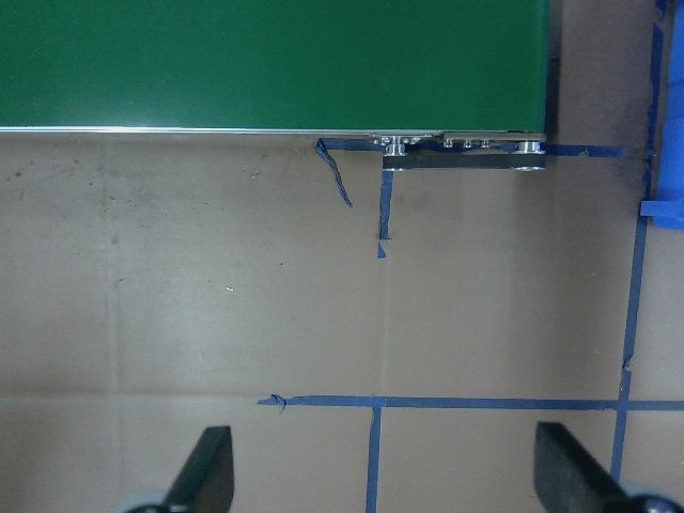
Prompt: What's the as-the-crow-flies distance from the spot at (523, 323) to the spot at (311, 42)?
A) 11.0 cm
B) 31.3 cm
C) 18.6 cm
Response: B

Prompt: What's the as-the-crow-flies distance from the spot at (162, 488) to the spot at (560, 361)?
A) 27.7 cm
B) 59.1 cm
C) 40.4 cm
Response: C

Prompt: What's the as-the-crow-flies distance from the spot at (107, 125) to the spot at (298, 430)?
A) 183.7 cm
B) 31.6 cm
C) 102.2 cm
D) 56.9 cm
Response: B

